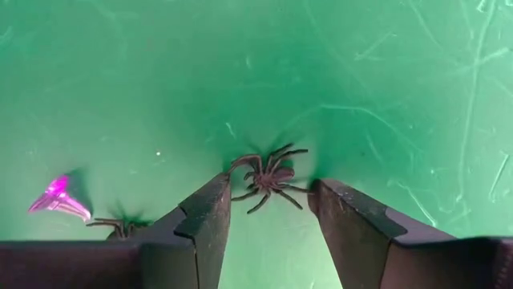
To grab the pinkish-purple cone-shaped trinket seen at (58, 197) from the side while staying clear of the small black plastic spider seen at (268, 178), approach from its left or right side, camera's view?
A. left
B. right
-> A
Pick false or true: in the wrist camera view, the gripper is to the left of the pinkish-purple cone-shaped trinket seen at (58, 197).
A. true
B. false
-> B
